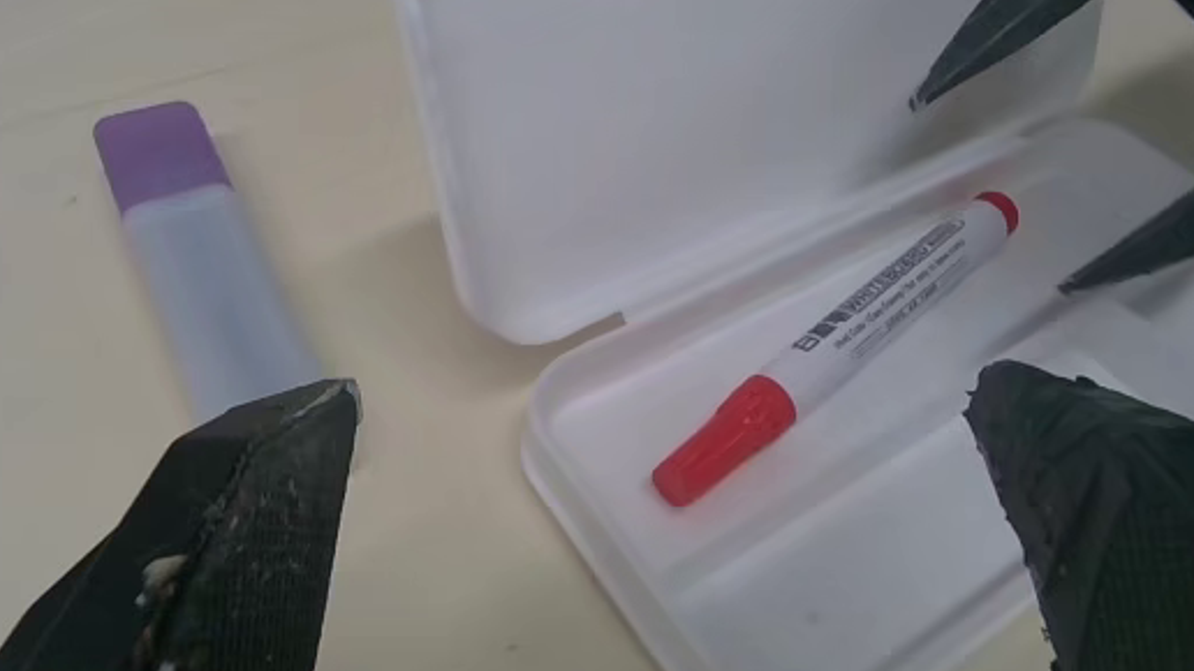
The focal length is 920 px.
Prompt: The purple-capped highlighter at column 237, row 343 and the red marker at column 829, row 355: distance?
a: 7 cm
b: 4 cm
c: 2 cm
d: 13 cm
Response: d

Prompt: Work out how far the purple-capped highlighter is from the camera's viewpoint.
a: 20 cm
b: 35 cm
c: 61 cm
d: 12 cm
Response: a

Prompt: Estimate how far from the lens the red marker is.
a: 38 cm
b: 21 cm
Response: b

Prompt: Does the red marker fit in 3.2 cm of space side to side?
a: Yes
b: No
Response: a

